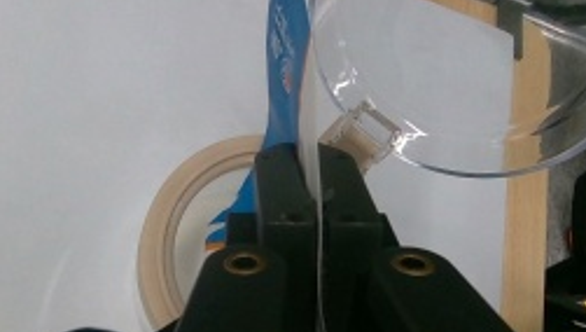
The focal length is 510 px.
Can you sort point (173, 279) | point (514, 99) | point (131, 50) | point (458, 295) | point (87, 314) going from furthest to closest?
1. point (514, 99)
2. point (131, 50)
3. point (87, 314)
4. point (173, 279)
5. point (458, 295)

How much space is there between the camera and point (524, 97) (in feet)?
1.133

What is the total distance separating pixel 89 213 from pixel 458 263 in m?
0.197

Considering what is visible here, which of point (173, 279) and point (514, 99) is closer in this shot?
point (173, 279)

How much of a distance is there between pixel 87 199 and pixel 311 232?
0.174m

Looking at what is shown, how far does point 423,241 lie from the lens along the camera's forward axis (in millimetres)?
281

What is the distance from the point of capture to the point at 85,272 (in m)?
0.219

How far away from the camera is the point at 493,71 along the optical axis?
341 mm

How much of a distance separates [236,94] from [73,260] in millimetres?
118

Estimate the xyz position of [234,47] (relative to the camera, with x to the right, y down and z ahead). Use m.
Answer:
(-0.033, -0.065, 0.283)

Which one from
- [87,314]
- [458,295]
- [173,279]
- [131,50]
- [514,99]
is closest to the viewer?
[458,295]

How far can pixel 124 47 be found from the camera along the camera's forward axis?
0.262 m

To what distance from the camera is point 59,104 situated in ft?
0.792

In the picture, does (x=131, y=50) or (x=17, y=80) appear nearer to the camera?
(x=17, y=80)

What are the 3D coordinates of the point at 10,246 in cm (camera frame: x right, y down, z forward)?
(-12.4, 3.5, 21.4)

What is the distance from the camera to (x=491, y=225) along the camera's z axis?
30.1 cm

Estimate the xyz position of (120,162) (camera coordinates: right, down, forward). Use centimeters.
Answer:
(-8.4, -0.2, 24.1)

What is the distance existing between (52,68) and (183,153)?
0.249 feet

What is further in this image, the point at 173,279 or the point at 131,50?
the point at 131,50

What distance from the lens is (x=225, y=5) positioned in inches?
11.40

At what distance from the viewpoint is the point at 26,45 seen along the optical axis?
0.246 meters

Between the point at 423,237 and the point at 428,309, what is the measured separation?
22.1 centimetres

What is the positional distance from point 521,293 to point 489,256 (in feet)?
0.102
